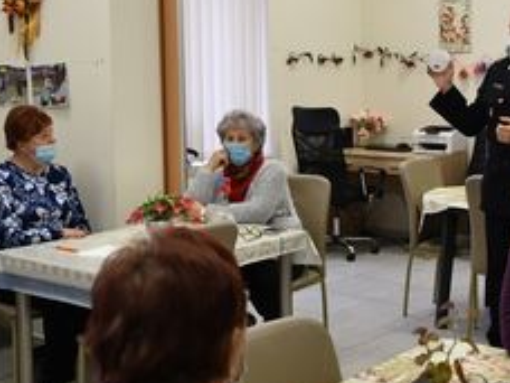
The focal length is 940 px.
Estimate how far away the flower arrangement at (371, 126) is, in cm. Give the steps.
Edges: (350, 126), (387, 126)
Real span ≈ 27.9 cm
Span in pixels = 387 − 350 = 37 px
Distance from the camera = focal length × real span / span in pixels = 940 × 27.9 / 37 = 708.8 cm
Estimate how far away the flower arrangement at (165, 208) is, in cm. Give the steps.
Edges: (129, 214), (204, 214)
Real span ≈ 28.4 cm
Span in pixels = 204 − 129 = 75 px
Distance from the camera = focal length × real span / span in pixels = 940 × 28.4 / 75 = 355.9 cm
